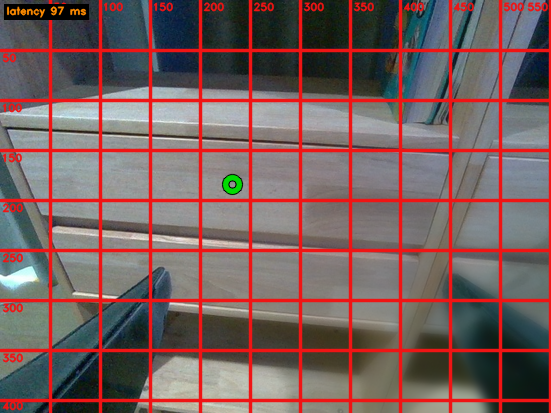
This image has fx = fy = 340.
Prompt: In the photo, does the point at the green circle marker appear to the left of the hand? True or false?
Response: True.

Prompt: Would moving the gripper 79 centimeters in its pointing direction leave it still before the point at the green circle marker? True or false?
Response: False.

